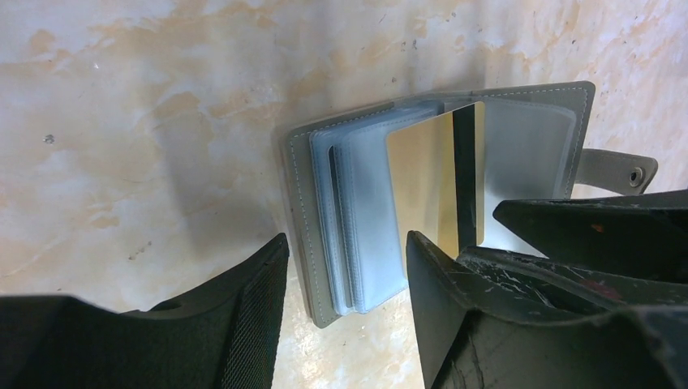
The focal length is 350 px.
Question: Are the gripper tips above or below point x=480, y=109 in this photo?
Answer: below

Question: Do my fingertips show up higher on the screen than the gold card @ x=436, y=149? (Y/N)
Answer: N

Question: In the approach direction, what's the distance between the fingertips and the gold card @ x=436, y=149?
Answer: 4.0cm

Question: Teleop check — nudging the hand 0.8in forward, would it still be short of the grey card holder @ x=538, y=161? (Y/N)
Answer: Y

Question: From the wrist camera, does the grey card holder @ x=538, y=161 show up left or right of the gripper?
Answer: right

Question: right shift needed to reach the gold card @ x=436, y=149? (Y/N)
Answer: Y

